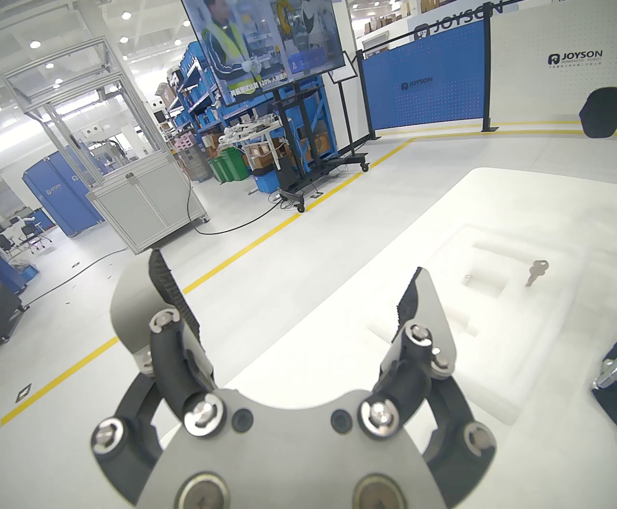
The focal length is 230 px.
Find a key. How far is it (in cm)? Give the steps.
Position in the image: (535, 271)
Edge pixels: (527, 286), (544, 260)
Size in pixels = sqrt((544 - 527)^2 + (286 - 260)^2) = 31 px
True size: about 4.1 cm
Depth = focal length * true size / size in pixels = 230 * 4.1 / 31 = 30.4 cm
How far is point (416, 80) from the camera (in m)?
2.71
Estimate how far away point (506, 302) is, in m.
0.30
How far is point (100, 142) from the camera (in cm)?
245.8
